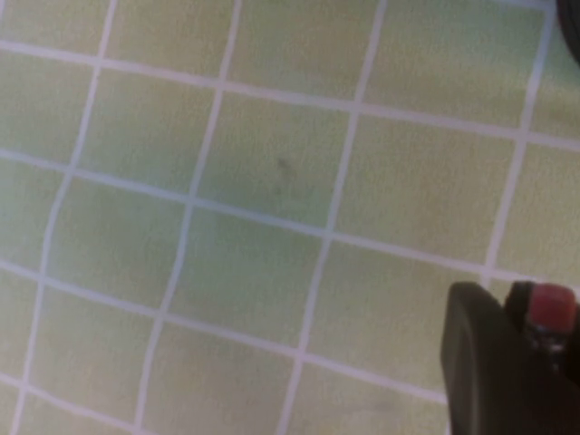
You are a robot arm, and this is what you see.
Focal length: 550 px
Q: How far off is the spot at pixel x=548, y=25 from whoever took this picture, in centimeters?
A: 16.0 cm.
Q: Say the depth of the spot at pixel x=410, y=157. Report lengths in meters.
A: 0.168 m.
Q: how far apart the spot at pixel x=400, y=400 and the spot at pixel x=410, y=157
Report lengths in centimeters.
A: 7.4 cm.
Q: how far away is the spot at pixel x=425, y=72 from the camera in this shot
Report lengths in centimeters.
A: 16.9 cm.
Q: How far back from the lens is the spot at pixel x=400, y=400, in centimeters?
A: 16.5 cm.
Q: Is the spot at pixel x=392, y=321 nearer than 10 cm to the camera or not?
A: No.
